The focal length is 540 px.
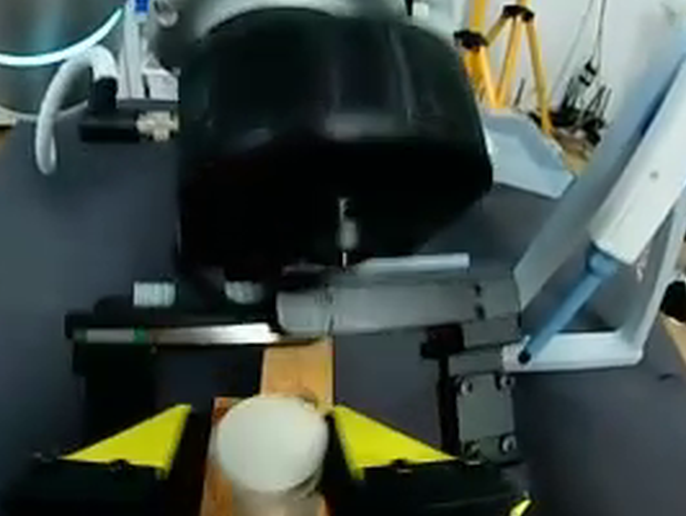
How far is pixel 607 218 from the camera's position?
23.6 cm

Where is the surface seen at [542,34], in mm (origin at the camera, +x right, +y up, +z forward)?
(952, 996, 2247)

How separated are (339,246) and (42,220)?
44.1cm

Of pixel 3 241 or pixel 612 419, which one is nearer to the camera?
pixel 612 419

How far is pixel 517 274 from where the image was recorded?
0.345 metres

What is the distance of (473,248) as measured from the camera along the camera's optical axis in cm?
49.3

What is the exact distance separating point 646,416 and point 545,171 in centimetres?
27.9

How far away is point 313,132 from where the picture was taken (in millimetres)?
86

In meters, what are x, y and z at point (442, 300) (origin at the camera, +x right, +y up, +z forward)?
(0.029, -0.012, 0.155)

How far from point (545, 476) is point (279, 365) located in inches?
7.96

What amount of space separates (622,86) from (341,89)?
2.902 meters

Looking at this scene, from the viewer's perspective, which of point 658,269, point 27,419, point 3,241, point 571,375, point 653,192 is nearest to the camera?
point 653,192

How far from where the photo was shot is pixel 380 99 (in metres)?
0.089

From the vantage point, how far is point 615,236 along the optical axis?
0.235 meters

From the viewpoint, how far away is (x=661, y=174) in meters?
0.213

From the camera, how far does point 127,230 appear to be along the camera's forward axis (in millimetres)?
461

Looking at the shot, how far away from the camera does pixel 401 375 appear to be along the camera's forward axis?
1.258ft

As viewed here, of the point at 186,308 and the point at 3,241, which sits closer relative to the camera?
the point at 186,308

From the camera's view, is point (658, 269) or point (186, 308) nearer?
point (186, 308)

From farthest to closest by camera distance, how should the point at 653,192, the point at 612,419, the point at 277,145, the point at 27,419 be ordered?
the point at 612,419
the point at 27,419
the point at 653,192
the point at 277,145

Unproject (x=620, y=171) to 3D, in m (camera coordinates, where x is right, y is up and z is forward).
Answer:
(0.157, 0.045, 0.274)

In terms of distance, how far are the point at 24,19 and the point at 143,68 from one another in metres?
1.744

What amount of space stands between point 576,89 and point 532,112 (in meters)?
0.269
